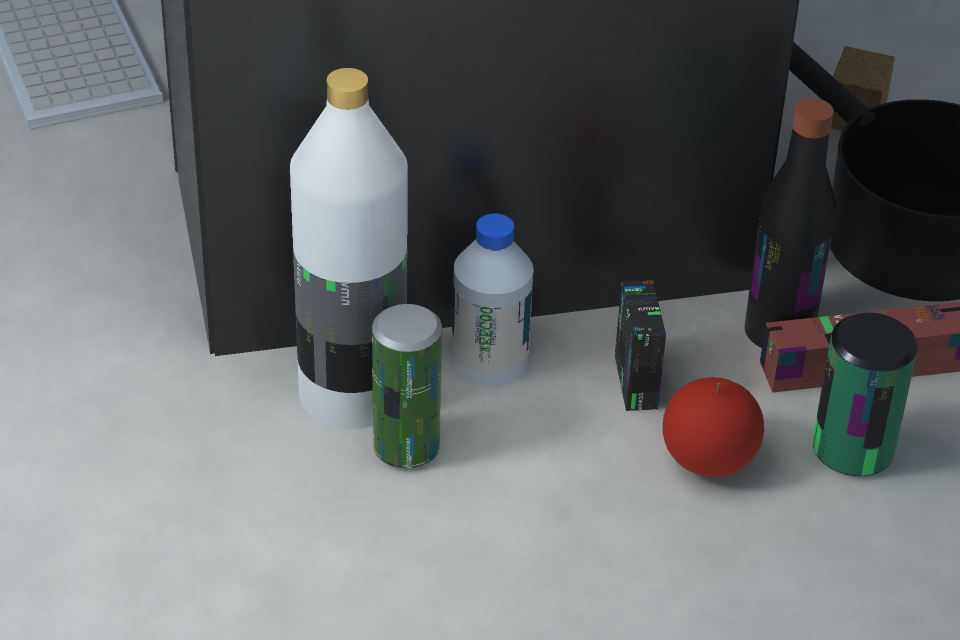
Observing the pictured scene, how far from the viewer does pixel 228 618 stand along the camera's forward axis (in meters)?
1.587

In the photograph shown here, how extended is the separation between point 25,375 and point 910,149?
816mm

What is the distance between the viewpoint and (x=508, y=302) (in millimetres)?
1722

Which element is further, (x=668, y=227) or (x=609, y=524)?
(x=668, y=227)

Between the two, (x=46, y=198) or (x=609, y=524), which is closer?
(x=609, y=524)

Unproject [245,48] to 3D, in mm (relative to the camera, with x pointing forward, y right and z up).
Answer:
(1604, -174, 202)

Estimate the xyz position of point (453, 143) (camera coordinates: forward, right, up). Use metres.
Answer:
(1.705, -0.021, 0.139)

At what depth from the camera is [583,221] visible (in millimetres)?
1788

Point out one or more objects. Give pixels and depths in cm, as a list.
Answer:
- bottle [492,306]: 172.2 cm
- can [864,393]: 165.0 cm

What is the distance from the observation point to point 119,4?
216.6 centimetres

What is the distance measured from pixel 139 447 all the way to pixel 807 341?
547 millimetres

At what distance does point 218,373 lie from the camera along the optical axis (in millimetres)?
1783

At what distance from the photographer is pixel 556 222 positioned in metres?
1.782

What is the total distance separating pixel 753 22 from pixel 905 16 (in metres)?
0.571

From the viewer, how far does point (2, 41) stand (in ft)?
6.919

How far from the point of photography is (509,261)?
1713 mm

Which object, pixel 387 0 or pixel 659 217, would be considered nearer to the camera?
pixel 387 0

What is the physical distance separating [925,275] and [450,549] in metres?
0.505
